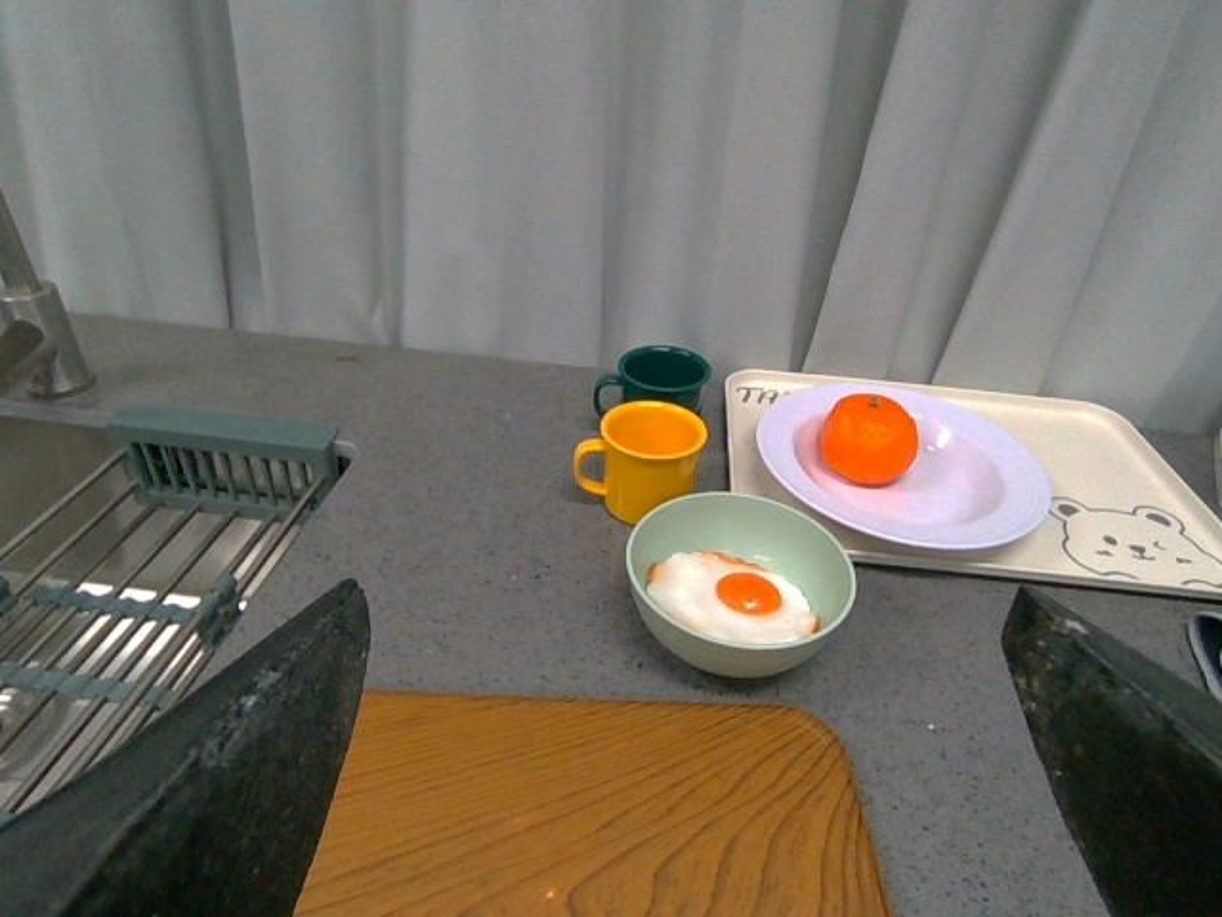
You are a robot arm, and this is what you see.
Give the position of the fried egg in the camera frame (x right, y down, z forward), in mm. (74, 79, 459)
